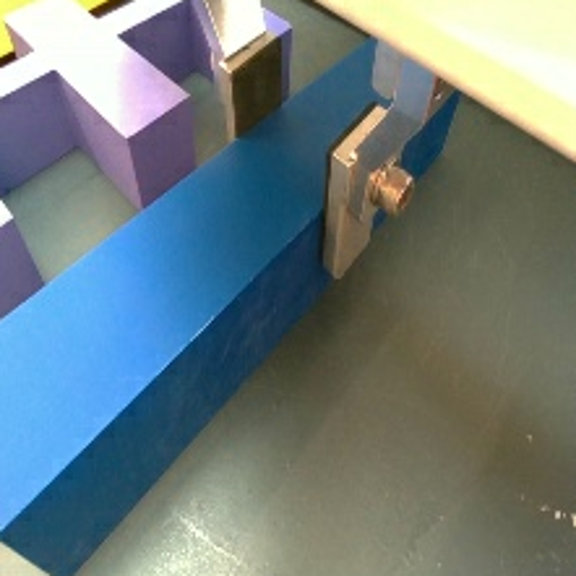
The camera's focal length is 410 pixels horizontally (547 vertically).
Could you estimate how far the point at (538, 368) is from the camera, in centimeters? Roughly 15 cm.
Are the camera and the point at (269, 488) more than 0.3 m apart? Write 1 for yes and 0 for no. 0
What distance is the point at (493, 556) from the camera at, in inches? Roughly 5 in.
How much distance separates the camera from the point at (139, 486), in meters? Roughly 0.11 m.
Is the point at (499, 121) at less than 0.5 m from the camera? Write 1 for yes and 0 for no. 1
